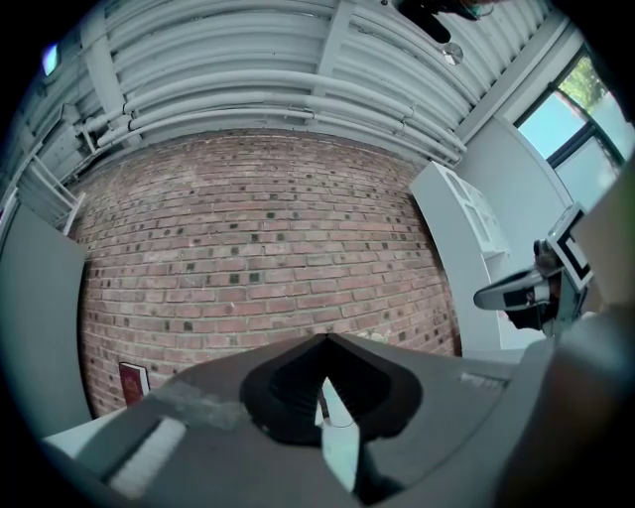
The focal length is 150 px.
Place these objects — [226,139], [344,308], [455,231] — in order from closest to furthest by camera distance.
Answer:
[344,308] → [455,231] → [226,139]

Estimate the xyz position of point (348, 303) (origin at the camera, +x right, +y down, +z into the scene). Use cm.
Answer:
(11.7, 19.7, 61.1)

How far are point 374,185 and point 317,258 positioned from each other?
0.699 metres

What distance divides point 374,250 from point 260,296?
22.53 inches

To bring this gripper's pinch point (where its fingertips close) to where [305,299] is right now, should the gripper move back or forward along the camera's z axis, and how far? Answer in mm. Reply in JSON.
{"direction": "forward", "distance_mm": 466}

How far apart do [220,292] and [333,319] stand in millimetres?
457

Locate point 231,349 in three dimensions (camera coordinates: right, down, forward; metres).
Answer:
(-0.323, 0.338, 0.443)

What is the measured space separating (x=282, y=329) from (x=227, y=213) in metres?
0.568

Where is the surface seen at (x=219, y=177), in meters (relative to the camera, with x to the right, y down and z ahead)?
(-0.566, -0.445, 0.686)

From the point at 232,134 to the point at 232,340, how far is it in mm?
1343

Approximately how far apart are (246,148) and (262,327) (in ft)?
3.532

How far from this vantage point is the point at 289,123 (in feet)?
3.317

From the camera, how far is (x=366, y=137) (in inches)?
45.62

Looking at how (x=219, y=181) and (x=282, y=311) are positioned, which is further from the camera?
(x=219, y=181)

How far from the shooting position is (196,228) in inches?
22.15

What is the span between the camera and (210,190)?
645 millimetres

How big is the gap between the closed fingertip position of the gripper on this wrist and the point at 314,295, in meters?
0.492

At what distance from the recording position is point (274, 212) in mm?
681

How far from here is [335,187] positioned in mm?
842

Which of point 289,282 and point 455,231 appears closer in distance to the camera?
point 289,282

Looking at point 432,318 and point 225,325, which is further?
point 432,318

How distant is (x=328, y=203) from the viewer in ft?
2.556

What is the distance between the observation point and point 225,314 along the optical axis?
1.585ft

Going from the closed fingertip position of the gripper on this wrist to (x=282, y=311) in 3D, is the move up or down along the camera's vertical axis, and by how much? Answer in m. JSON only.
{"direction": "down", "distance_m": 0.154}

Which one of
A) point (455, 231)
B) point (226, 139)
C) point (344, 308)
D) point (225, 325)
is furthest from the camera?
point (226, 139)

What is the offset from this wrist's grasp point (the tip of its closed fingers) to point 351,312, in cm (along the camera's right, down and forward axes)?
(12.0, 18.0, 49.0)

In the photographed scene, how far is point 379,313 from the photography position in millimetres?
626
